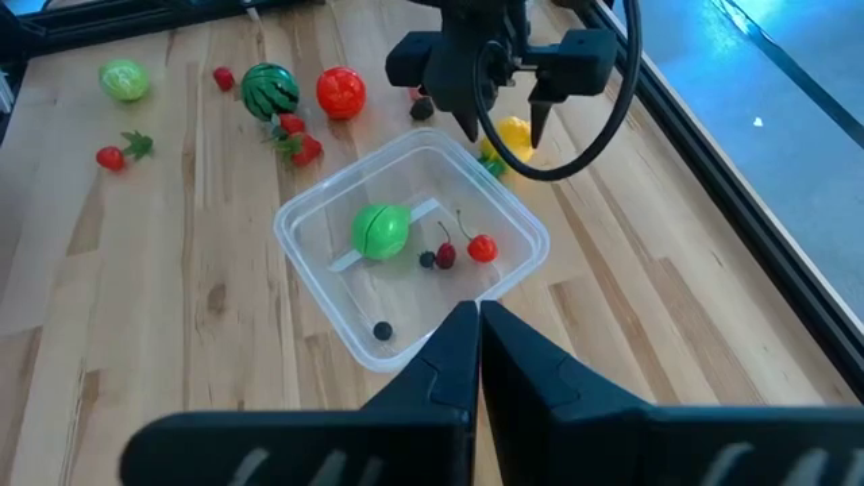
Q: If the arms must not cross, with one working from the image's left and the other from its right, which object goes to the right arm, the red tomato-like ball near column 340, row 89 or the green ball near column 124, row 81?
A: the red tomato-like ball
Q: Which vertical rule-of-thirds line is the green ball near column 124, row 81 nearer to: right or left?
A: left
